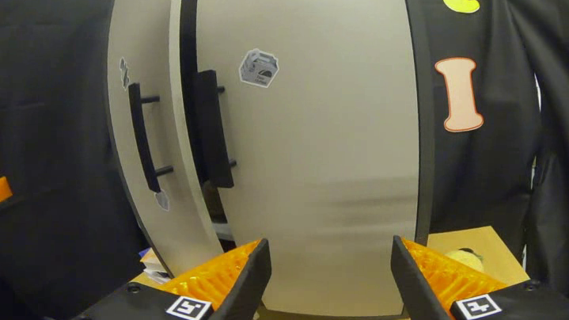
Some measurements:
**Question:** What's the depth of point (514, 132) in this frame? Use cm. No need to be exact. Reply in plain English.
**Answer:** 60 cm, roughly.

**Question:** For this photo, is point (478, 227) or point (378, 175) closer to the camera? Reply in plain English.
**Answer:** Pretty sure it's point (378, 175).

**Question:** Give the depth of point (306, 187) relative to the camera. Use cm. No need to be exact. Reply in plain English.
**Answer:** 28 cm or so.

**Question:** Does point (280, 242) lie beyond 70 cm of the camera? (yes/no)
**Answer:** No.

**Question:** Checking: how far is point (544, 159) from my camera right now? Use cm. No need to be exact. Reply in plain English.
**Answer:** 52 cm or so.

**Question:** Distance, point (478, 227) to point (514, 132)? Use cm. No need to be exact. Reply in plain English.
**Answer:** Best guess: 41 cm.

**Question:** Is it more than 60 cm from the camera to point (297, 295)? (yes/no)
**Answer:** No.

